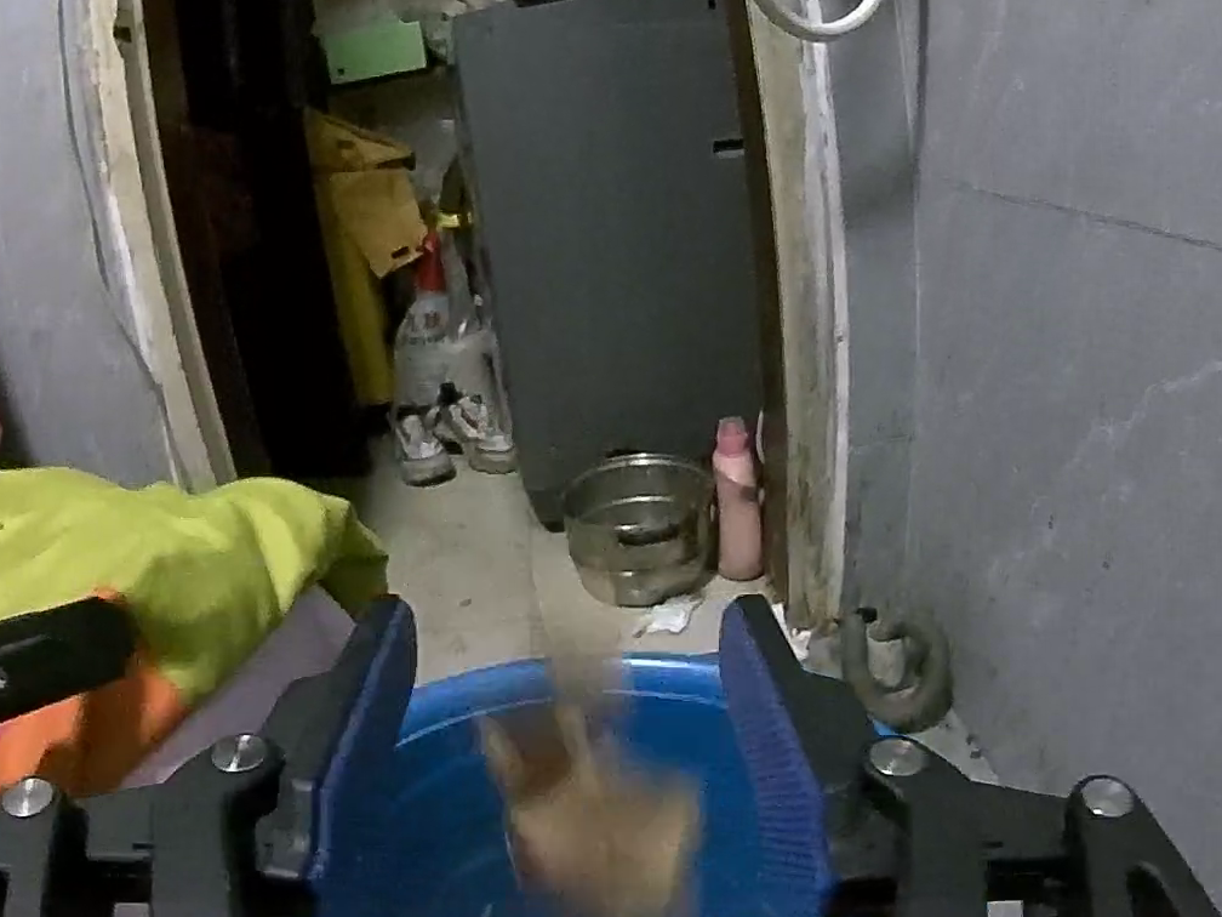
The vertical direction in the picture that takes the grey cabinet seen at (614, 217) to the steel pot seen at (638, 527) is down.
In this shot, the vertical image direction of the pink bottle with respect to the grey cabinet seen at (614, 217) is down.
